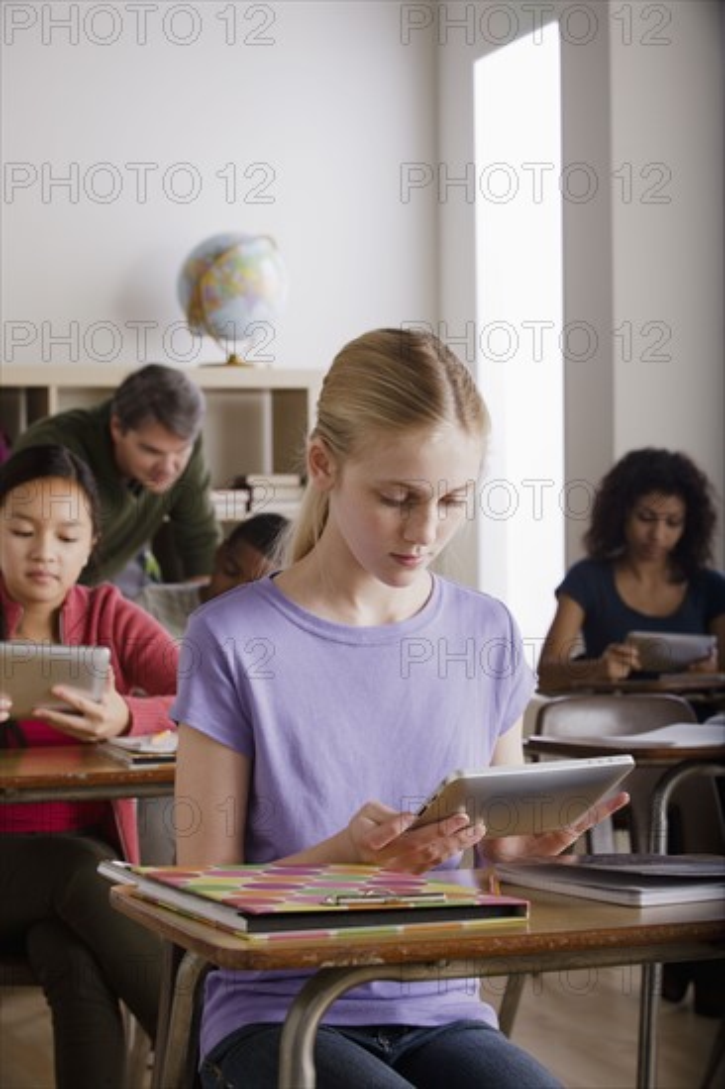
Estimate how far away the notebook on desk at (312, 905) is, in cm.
134.0
